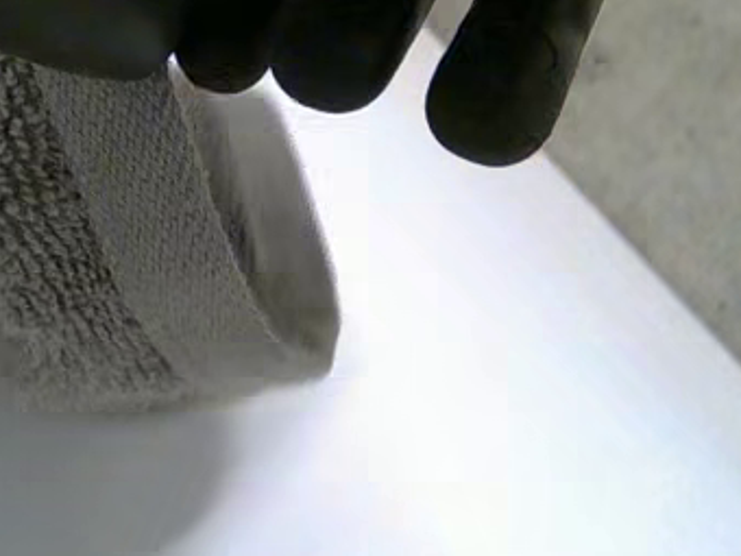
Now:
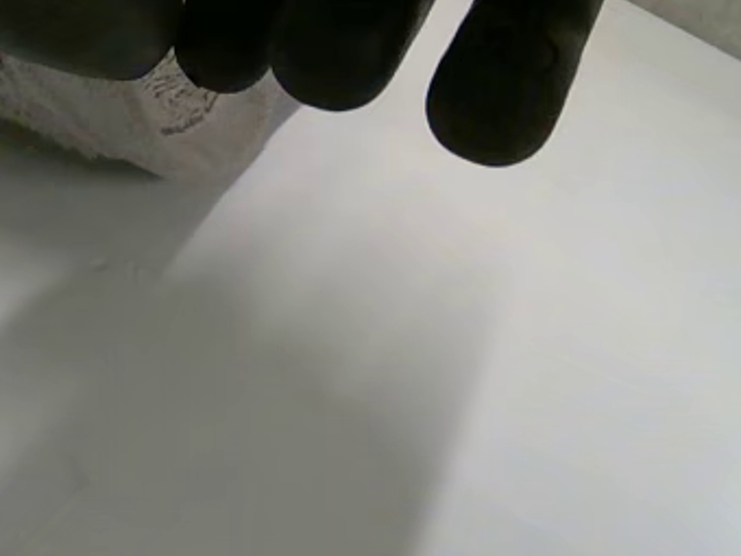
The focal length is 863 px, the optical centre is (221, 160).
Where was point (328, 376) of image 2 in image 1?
out of view
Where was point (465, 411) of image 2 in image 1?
out of view
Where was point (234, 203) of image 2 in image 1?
[257, 551]
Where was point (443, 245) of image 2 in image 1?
out of view
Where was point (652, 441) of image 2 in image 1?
out of view
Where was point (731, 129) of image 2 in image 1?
out of view
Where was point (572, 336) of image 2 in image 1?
out of view
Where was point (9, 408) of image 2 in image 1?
out of view
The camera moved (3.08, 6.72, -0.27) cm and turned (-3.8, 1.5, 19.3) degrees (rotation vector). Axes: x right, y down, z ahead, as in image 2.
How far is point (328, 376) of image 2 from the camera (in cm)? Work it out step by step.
In image 1: out of view, so can't triangulate
Depth ≈ 19.1 cm
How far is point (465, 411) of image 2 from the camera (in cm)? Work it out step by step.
In image 1: out of view, so can't triangulate
Depth ≈ 19.7 cm
